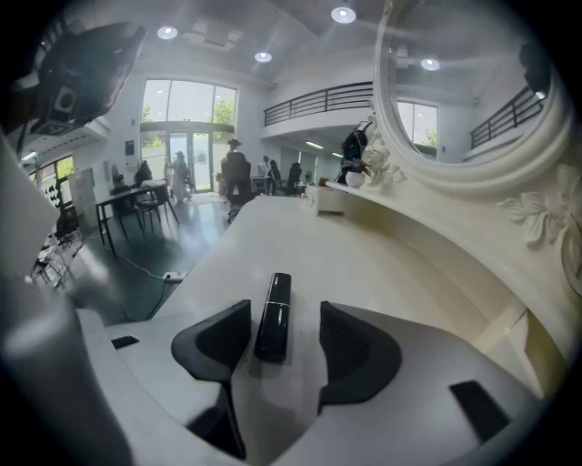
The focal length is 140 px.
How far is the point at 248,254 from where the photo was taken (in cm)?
20.4

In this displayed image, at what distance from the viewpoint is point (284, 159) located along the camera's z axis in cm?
523.8

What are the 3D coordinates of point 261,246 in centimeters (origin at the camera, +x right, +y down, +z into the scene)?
(-4.7, 2.2, 22.9)

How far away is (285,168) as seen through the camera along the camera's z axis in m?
5.38

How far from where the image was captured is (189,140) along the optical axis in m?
3.43

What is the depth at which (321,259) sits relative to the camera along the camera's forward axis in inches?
7.92

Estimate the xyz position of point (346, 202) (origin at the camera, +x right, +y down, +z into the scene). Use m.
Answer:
(0.171, -0.091, 0.387)

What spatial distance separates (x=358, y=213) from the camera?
384 millimetres

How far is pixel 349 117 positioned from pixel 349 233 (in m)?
4.23

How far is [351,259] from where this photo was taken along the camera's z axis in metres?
0.20

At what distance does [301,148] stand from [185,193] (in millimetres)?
4576

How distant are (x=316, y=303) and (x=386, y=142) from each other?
1.488 ft

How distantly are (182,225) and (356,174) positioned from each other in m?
2.71

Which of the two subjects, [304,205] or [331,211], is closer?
[331,211]

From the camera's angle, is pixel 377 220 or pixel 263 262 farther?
pixel 377 220

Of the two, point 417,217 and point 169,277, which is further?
point 169,277

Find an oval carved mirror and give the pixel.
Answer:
(474, 82)

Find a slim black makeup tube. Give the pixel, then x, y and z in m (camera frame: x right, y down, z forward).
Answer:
(273, 316), at (-0.014, 0.070, 0.106)

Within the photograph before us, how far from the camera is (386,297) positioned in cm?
13.4
